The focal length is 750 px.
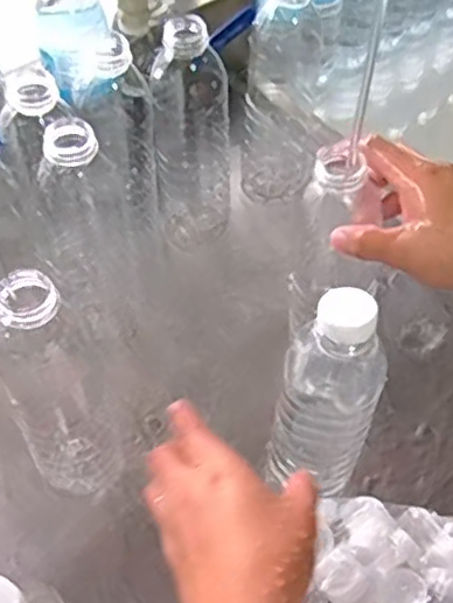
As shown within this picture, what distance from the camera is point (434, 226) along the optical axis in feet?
1.42

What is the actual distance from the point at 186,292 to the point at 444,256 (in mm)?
300

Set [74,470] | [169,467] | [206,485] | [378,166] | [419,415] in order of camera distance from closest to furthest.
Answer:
[206,485] < [169,467] < [378,166] < [74,470] < [419,415]

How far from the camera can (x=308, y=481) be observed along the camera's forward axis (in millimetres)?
398

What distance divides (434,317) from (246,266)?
0.568ft

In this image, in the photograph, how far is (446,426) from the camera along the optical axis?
0.59m

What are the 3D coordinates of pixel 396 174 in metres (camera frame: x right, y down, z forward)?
(0.103, -0.077, 0.457)

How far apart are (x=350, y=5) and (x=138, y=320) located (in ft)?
1.58

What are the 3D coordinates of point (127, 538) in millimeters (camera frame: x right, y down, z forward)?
(-70, 167, 521)

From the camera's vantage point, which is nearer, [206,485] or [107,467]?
[206,485]

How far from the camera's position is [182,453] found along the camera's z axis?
1.344 feet

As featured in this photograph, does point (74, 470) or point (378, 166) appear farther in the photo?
point (74, 470)

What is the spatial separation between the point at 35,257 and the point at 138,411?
144 mm

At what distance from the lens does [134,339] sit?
2.097 feet

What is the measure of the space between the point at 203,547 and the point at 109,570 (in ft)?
0.59

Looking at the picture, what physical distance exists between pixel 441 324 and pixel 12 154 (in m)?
0.37

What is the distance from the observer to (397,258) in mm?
445

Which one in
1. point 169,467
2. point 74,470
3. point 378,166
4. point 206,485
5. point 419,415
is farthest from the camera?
point 419,415

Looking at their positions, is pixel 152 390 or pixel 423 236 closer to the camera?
pixel 423 236

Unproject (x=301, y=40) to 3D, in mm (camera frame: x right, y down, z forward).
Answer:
(85, -293, 867)

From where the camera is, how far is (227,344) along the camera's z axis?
62.7 cm

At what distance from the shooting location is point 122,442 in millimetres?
563

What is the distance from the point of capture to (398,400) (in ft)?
1.95
